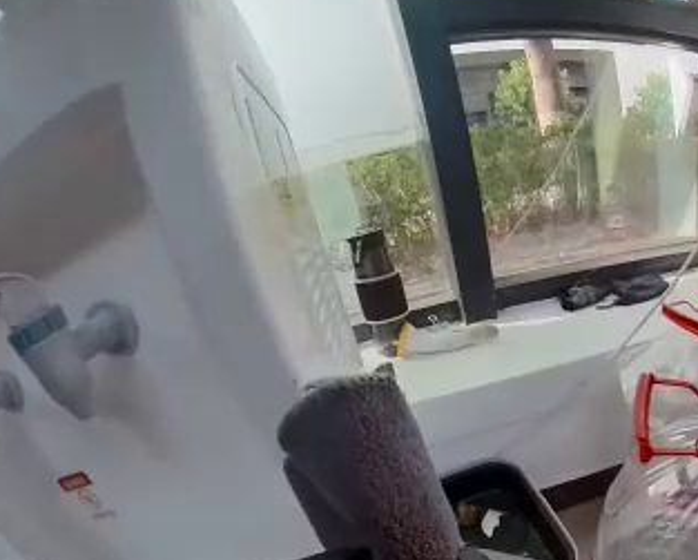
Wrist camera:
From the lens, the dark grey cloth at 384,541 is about 71 millimetres away.
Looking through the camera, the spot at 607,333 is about 485 millimetres away.
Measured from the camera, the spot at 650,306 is 531 millimetres away.
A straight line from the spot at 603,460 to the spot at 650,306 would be 338 millimetres long.
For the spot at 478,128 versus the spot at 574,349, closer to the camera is the spot at 574,349.
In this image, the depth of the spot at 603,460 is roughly 456 millimetres.
